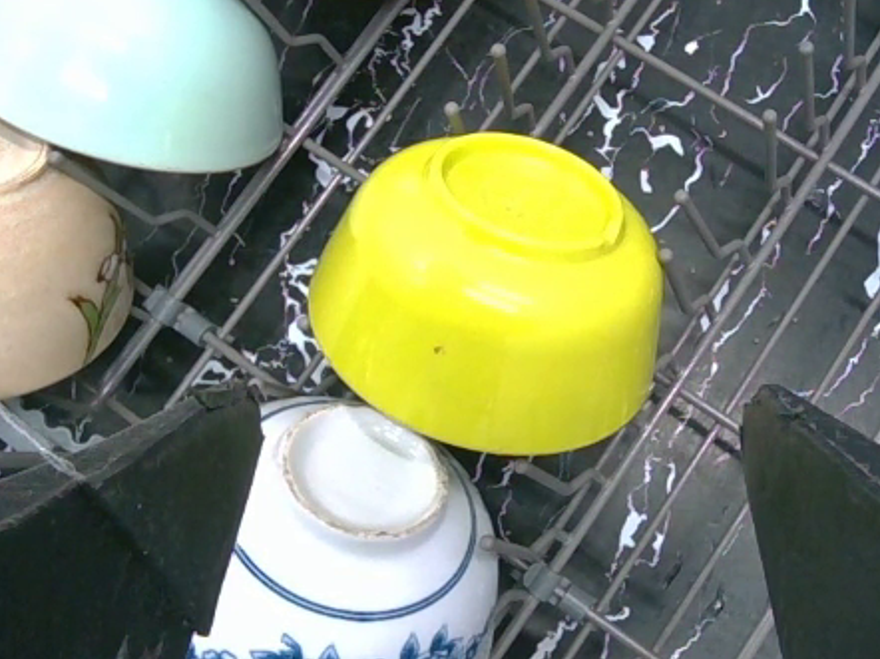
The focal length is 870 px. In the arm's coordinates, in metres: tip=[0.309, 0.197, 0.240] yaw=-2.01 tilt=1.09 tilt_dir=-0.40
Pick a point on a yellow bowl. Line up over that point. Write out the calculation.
Yellow bowl: at (486, 273)
Where the gripper would land: (533, 437)
Gap right in the image ≈ -0.010 m
Gap up in the image ≈ 0.042 m
Image right, in the arm's axes = (cos(yaw), sin(yaw)) = (cos(-2.01), sin(-2.01)) = (-0.425, -0.905)
Image up, in the arm's axes = (-sin(yaw), cos(yaw)) = (0.905, -0.425)
Move = gap right * image right + gap up * image up = -0.010 * (-0.425, -0.905) + 0.042 * (0.905, -0.425) = (0.042, -0.009) m
Goal = tip + move = (0.309, 0.197) + (0.042, -0.009) = (0.351, 0.188) m
Length of the move = sqrt(0.042^2 + (-0.009)^2) = 0.043 m
Lined up already (within 0.02 m)? 0.043 >= 0.02, so no
